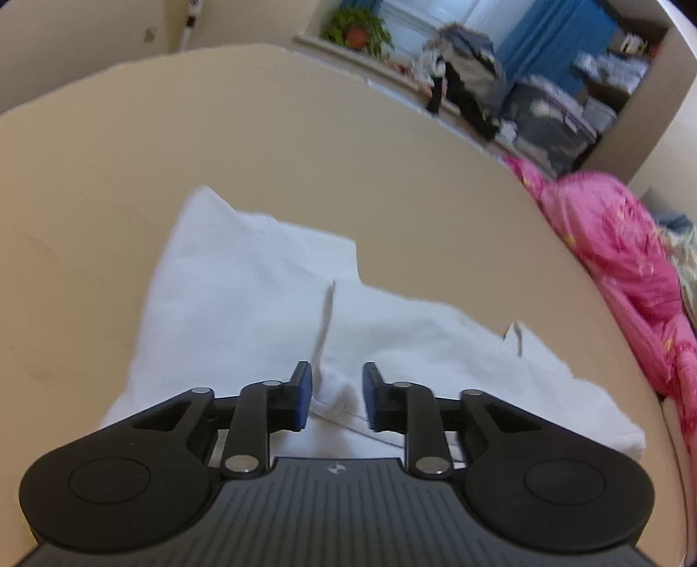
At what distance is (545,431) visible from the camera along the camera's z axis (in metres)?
0.068

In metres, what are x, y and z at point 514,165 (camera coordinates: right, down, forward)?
(0.781, -0.605, 1.263)

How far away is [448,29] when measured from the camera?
1.453 meters

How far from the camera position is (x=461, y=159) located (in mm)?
834

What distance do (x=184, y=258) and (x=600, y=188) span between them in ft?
4.422

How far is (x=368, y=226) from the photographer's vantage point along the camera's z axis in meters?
0.345

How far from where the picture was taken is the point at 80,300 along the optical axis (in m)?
0.154

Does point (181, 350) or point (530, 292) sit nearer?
point (181, 350)

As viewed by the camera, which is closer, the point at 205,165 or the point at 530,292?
the point at 205,165

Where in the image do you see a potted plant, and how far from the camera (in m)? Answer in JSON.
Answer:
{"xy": [357, 31], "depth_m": 1.520}

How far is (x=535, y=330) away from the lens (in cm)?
38.1

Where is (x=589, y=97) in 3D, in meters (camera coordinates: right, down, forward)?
(1.916, -1.558, 1.650)

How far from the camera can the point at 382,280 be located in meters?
0.294

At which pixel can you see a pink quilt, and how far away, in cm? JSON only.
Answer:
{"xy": [618, 261], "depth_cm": 73.7}

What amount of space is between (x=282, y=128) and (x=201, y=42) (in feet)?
5.405

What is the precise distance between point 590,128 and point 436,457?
2.355 m

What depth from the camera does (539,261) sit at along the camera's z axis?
59.3 cm

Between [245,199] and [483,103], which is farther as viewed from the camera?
[483,103]

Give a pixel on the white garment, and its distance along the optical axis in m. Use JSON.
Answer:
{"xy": [244, 305], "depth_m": 0.177}

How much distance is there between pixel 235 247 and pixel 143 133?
0.232m
